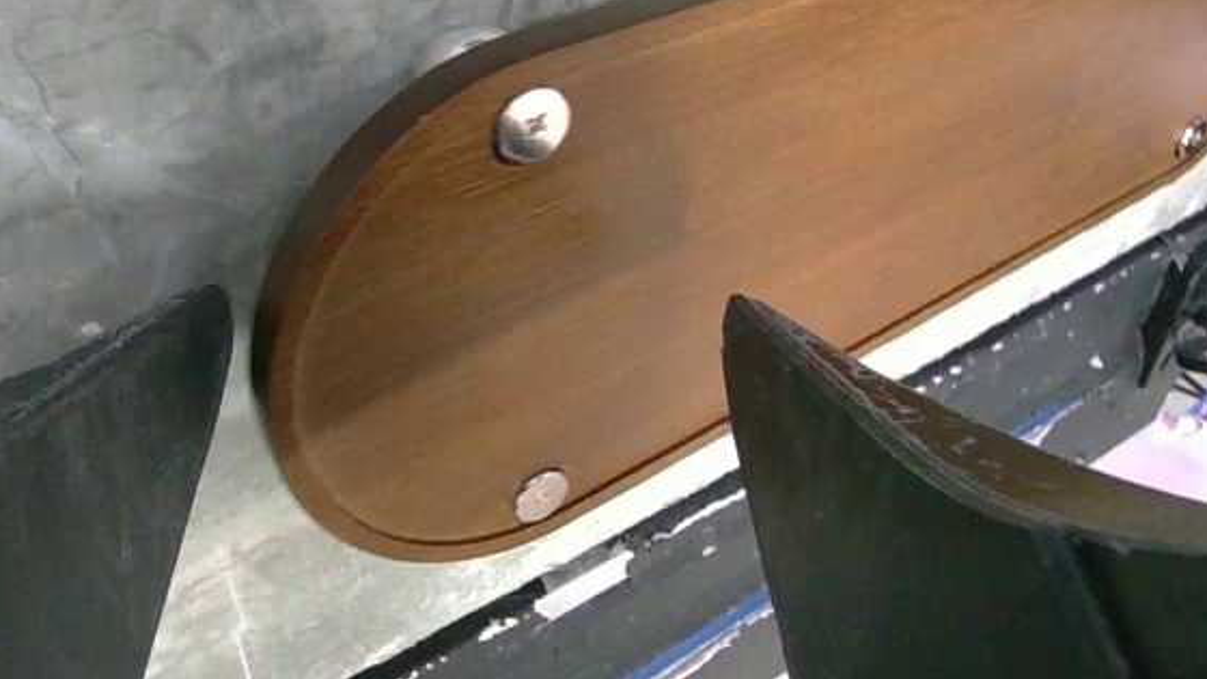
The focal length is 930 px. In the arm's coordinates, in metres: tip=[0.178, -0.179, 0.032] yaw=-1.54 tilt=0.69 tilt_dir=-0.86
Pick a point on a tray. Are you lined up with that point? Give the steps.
Tray: at (807, 177)
Spot straight below the gripper: (472, 313)
Gap right in the image: about 0.072 m
Gap up in the image: about 0.007 m
Image right, in the arm's axes = (cos(yaw), sin(yaw)) = (cos(-1.54), sin(-1.54)) = (0.031, -1.000)
Image up, in the arm's axes = (-sin(yaw), cos(yaw)) = (1.000, 0.031)
Move = gap right * image right + gap up * image up = 0.072 * (0.031, -1.000) + 0.007 * (1.000, 0.031) = (0.009, -0.072) m
New position = tip + move = (0.178, -0.179) + (0.009, -0.072) = (0.187, -0.251) m
Distance to move = sqrt(0.009^2 + (-0.072)^2) = 0.073 m
Lined up (within 0.02 m)? 0.073 >= 0.02, so no
